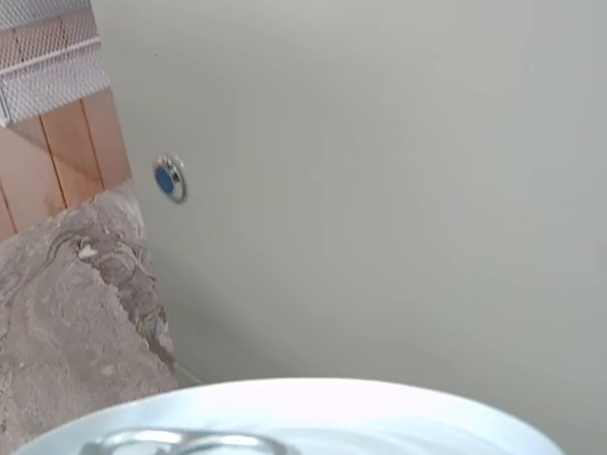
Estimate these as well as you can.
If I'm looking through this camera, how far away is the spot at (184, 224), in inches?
14.1

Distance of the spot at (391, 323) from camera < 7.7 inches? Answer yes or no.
no

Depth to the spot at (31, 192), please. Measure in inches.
28.9

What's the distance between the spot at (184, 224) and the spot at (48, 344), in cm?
23.1

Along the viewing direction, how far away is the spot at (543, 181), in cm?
19.6

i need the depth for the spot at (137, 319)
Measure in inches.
20.9

